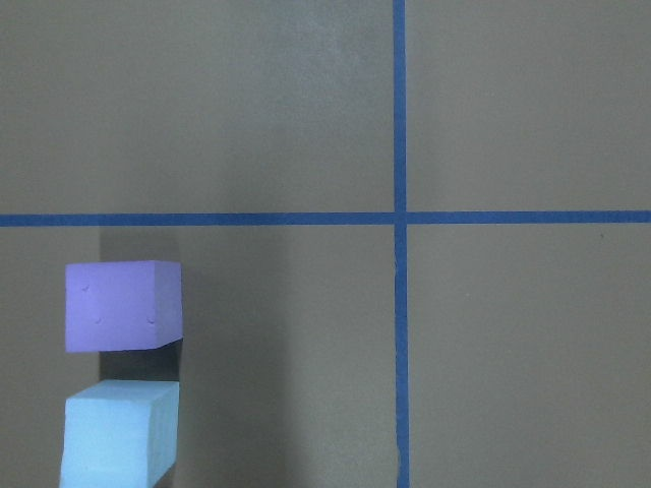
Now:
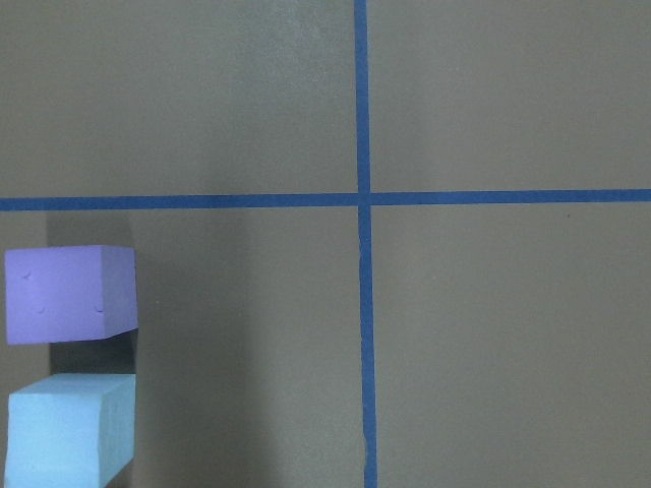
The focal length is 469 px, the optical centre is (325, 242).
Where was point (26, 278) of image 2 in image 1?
[85, 289]
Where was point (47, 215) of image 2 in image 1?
[100, 230]
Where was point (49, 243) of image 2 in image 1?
[102, 257]
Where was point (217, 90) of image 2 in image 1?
[260, 114]
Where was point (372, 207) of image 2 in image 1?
[408, 226]
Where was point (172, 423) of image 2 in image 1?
[213, 430]
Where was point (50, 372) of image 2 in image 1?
[100, 379]
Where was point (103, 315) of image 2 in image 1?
[154, 326]
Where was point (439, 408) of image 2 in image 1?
[472, 423]
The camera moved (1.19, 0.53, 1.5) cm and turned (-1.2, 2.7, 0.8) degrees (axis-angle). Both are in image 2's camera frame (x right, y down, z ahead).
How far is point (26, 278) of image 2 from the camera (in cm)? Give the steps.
In image 1: (85, 289)
Lens distortion: small
Corrected for the turn = (85, 289) rotated by (1.2, -2.7, -0.8) degrees = (58, 284)
Parallax in x = 58 - 26 = 32 px
Pixels from centre = 58 - 325 = -267 px
Depth = (focal length × move right - pixels from centre × move ahead) / parallax = (469 × 1.19 - (-267) × 1.5) / 32 = (558.11 - (-400.5)) / 32 = 958.61 / 32 = 30.0 cm
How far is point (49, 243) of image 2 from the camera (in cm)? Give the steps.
In image 1: (102, 257)
Lens distortion: small
Corrected for the turn = (102, 257) rotated by (1.2, -2.7, -0.8) degrees = (75, 251)
Parallax in x = 75 - 49 = 26 px
Pixels from centre = 75 - 325 = -250 px
Depth = (focal length × move right - pixels from centre × move ahead) / parallax = (469 × 1.19 - (-250) × 1.5) / 26 = (558.11 - (-375)) / 26 = 933.11 / 26 = 35.9 cm
